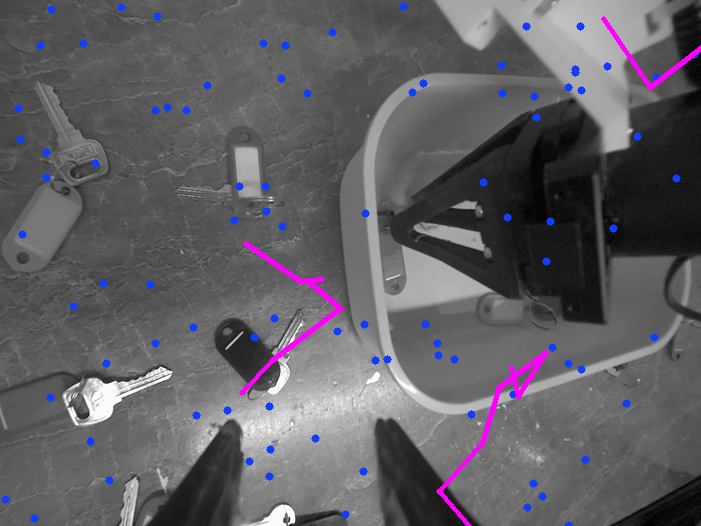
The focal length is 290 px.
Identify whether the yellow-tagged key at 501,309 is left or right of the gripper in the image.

right

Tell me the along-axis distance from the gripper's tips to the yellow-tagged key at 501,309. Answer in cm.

13.0

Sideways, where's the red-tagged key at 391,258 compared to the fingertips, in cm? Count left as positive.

-5.7

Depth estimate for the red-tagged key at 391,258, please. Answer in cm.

20.4

